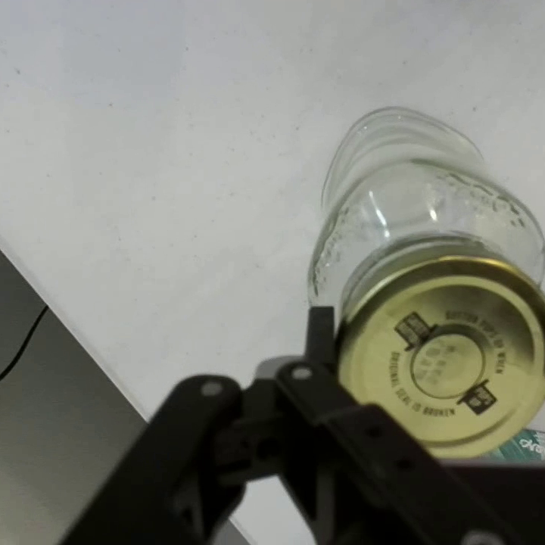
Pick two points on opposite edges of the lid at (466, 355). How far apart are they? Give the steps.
Real size ≈ 6.3 cm
Edge pixels: (367, 285), (539, 407)
Apparent size = √((539 − 367)² + (407 − 285)²) = 211 px
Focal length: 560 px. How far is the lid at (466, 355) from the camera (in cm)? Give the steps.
Depth = focal length × real size / apparent size = 560 × 6.3 / 211 = 16.7 cm
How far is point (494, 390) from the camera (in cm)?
16.0
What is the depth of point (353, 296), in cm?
16.0
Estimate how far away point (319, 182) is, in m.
0.328
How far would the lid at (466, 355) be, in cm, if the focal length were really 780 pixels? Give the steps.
Depth = focal length × real size / apparent size = 780 × 6.3 / 211 = 23.3 cm
